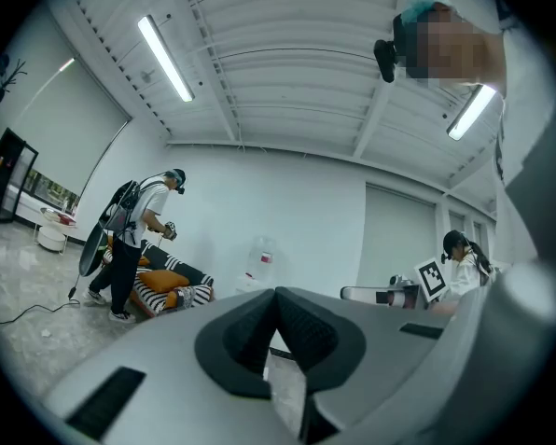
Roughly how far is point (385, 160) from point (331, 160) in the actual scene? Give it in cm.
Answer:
Around 83.0 cm, point to point.
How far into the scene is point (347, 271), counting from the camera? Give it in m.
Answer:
Depth: 1.521 m.
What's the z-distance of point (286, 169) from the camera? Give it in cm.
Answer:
Maybe 201.5 cm.
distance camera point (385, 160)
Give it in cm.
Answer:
170.1 cm from the camera.
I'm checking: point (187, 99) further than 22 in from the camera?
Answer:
yep
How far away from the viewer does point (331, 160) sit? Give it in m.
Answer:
Looks like 1.994 m.
